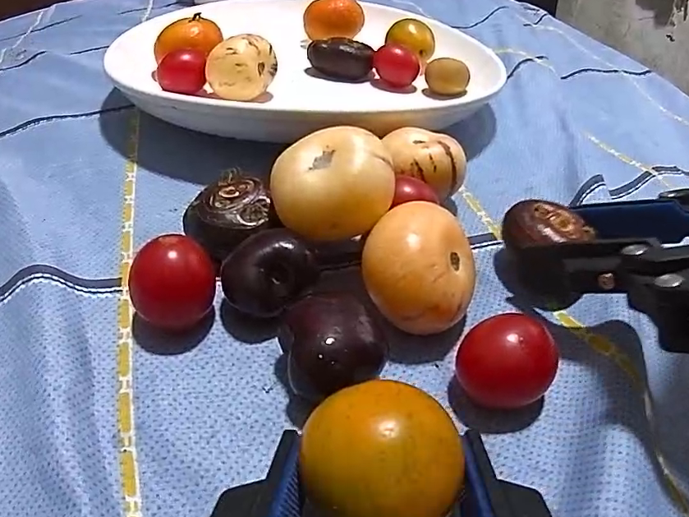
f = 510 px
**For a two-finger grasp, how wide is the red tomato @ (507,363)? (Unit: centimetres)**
about 3.1cm

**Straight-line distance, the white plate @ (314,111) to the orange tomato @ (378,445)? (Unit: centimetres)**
about 15.5cm

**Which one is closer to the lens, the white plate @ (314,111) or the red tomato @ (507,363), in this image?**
the red tomato

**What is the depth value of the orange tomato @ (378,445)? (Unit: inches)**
about 3.9in

